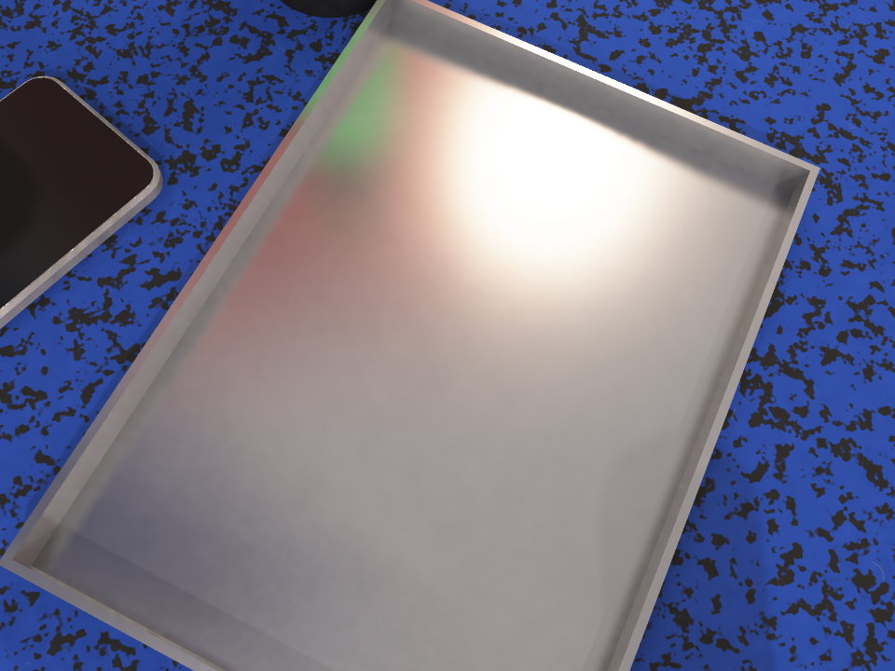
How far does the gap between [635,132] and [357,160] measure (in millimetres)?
114

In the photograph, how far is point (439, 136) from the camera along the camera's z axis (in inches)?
13.90

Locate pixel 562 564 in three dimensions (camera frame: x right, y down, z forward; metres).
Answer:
(0.038, 0.076, 0.294)

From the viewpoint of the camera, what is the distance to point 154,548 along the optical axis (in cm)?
28.8

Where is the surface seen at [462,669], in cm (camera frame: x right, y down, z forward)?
(0.5, 10.6, 28.0)

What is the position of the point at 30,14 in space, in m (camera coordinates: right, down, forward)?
(-0.174, -0.134, 0.368)

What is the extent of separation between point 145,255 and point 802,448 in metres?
0.251

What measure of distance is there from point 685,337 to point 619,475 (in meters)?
0.059

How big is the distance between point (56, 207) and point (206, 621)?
0.161 m

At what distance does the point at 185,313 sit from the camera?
30.9 centimetres

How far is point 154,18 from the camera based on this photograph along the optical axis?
1.216 ft

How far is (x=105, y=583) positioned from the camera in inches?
11.16

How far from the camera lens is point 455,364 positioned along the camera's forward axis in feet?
1.042

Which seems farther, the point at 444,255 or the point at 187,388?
the point at 444,255

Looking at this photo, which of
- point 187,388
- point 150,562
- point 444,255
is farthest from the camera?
point 444,255

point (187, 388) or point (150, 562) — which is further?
point (187, 388)

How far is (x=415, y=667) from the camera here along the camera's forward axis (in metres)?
0.279

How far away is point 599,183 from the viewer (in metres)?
0.349

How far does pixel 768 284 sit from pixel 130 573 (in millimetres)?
241

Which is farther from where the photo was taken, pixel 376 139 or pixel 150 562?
pixel 376 139

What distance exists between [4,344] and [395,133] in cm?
16.6

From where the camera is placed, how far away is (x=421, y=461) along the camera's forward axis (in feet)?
0.997

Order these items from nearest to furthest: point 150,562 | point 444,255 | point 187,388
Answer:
1. point 150,562
2. point 187,388
3. point 444,255
